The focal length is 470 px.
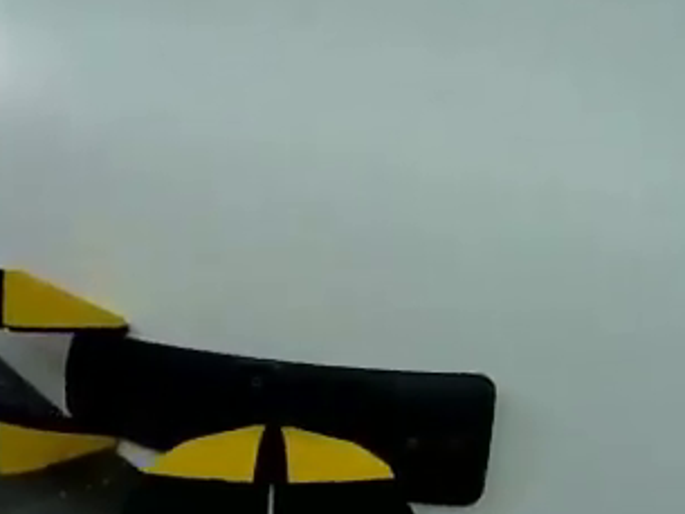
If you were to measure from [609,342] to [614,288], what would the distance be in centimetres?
1.5

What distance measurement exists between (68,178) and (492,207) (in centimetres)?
19.0

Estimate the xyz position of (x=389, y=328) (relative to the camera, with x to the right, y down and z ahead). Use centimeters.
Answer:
(1.4, 2.2, 14.2)

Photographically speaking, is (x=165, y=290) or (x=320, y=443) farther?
(x=165, y=290)

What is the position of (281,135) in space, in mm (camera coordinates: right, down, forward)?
(-21, -44, 166)

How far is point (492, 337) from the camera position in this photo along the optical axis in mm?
132

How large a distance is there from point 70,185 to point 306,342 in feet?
0.46

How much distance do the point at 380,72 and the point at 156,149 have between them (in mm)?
98

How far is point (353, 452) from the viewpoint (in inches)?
3.86

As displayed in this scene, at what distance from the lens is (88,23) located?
0.22 metres

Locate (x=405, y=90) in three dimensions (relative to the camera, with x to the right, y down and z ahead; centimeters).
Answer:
(2.3, -5.6, 15.4)

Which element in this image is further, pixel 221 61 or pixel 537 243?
pixel 221 61

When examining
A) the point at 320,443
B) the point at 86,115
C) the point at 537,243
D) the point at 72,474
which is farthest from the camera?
the point at 86,115

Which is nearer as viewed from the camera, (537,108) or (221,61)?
(537,108)

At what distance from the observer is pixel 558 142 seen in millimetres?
135

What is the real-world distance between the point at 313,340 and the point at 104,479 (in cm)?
10.2

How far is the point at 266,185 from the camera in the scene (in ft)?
0.54

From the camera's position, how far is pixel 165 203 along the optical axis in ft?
0.58

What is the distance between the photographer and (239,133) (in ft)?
0.56

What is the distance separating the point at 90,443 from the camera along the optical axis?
0.481 ft

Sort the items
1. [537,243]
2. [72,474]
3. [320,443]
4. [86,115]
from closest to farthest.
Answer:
[320,443], [537,243], [72,474], [86,115]

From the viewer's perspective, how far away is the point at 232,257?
0.16 meters

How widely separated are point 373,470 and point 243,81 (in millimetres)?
149
